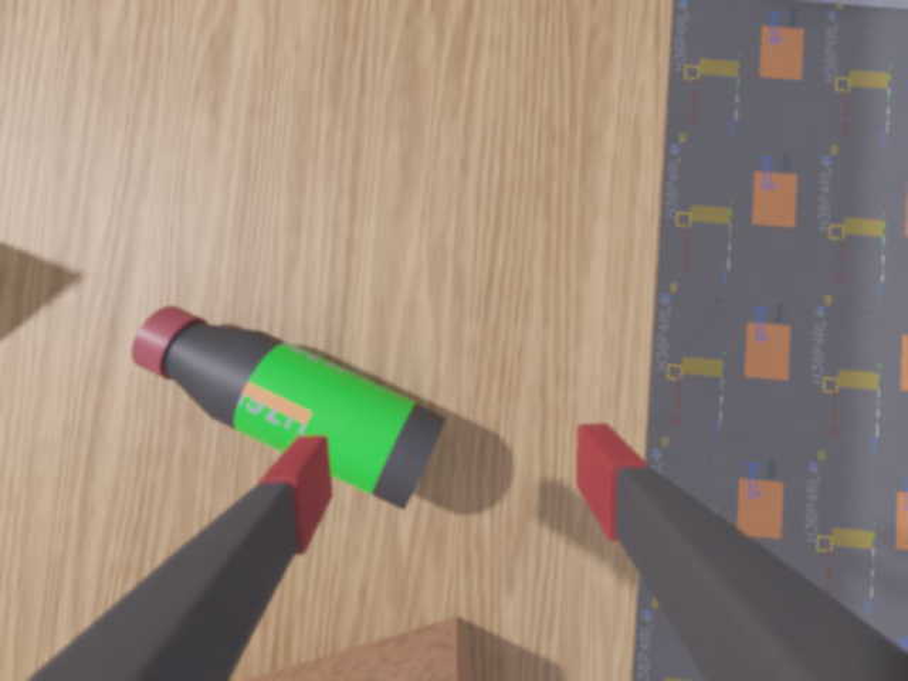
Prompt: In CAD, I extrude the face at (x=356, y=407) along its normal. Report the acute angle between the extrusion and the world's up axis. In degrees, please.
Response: 34

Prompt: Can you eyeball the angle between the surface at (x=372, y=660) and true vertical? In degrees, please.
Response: 0

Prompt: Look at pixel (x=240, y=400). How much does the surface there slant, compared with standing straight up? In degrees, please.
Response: 77

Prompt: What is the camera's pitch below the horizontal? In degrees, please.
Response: 87

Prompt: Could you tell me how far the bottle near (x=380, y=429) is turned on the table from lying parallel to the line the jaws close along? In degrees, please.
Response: 27

